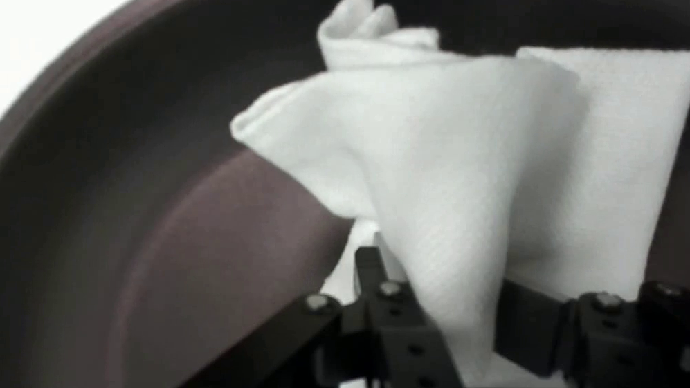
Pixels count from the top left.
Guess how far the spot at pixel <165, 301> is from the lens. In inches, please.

7.6 inches

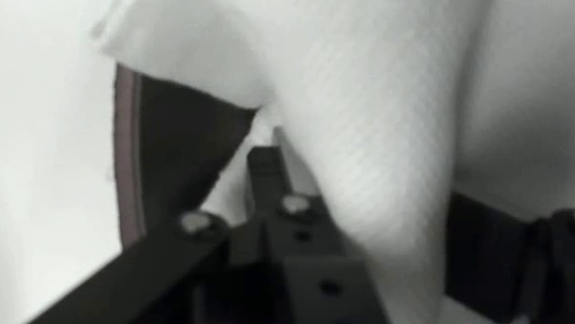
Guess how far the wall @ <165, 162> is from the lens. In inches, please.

6.7 inches

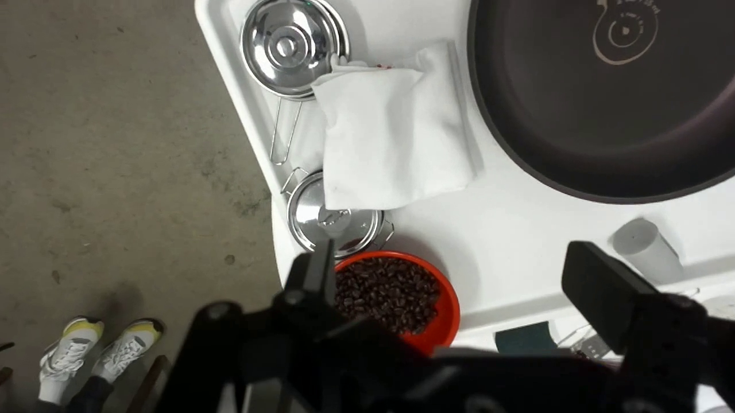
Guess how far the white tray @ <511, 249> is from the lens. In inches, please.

19.6 inches

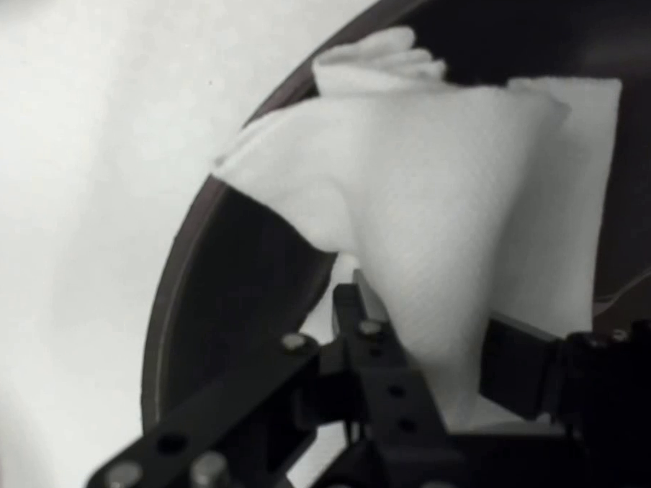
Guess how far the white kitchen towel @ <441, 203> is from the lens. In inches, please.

5.0 inches

